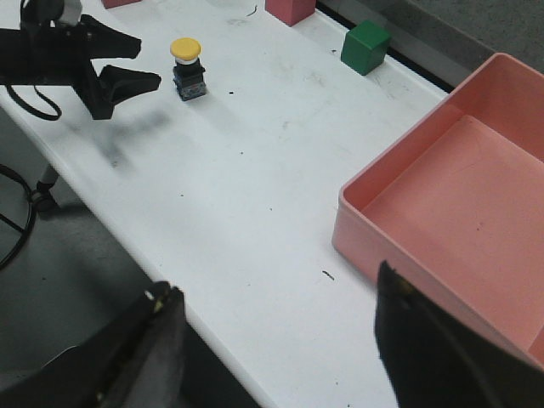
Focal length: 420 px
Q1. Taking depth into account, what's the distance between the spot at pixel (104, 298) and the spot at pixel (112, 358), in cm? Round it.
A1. 120

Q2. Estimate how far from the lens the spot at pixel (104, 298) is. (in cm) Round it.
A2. 117

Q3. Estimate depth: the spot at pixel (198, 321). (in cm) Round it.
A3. 42

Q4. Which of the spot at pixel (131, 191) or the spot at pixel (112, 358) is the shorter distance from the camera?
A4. spot at pixel (112, 358)

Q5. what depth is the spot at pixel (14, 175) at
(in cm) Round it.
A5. 132

